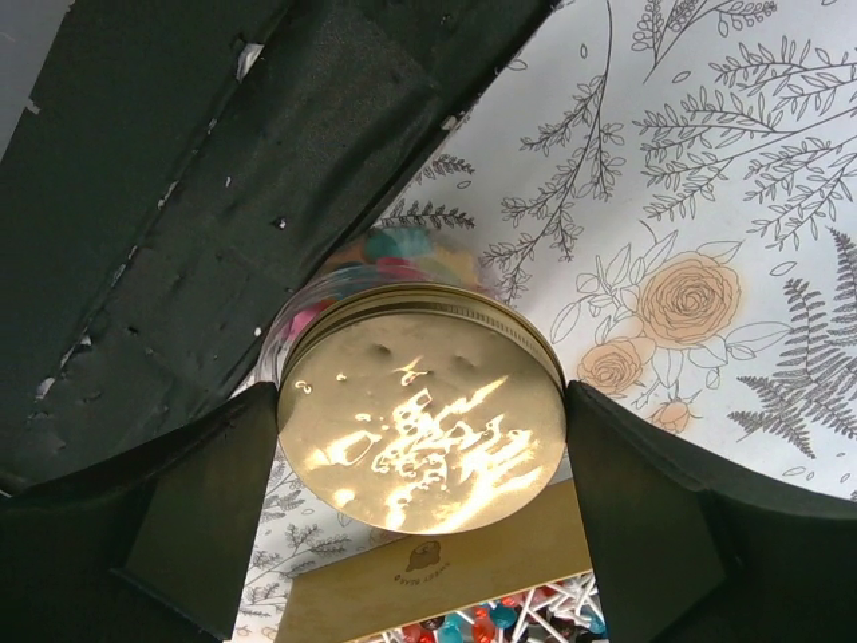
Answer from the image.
Before the grasp: does the gold tin at [421, 414] fit within a 4 centimeters grip aperture?
No

